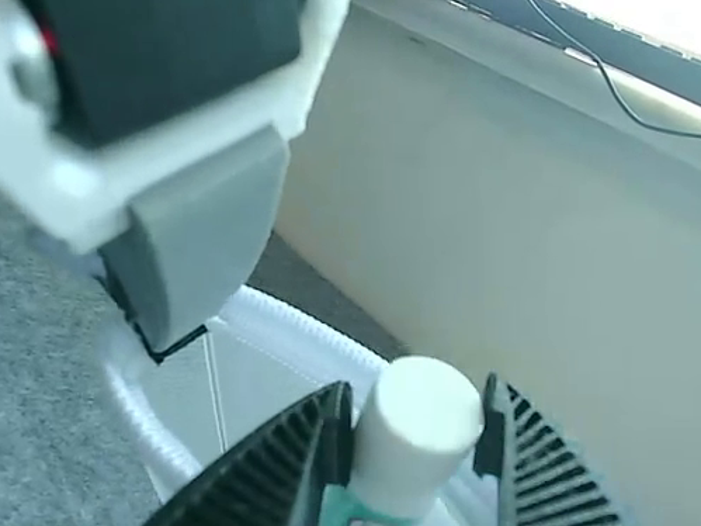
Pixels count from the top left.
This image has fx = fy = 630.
Does the gap between the lens and the point at [506, 33] exceed 20 cm?
Yes.
Check if the point at [467, 328] is closer to camera than the point at [52, 155].
No.
Camera-to-point at [18, 411] range? A rough figure will do.
About 33 cm.
Say the depth of the point at [87, 286]. A rough figure will do.
About 44 cm.
